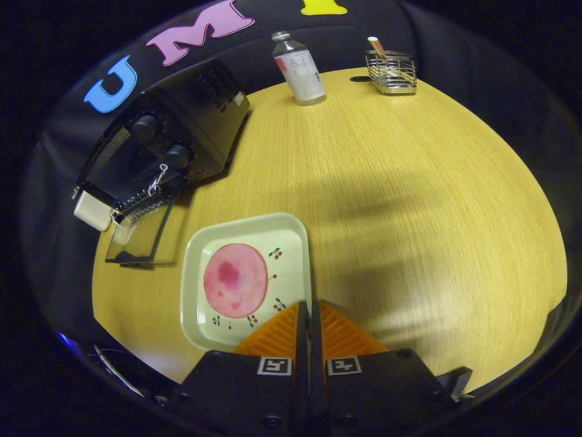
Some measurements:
How far away does the toaster oven at pixel (182, 133) sit from the point where this was shot? Round it.
19 cm
How far away does the wooden table at pixel (400, 200) sit from the point where this was shot? Round it.
17 cm
How far away does the plate at pixel (294, 243) sit from the point where this was shot? Round it.
18 cm
How far away does pixel (381, 235) sit from the point where this was shot? Round it.
16 cm
How far away does the round pink slice at pixel (235, 280) sit from the point where this was shot? Round it.
19 cm
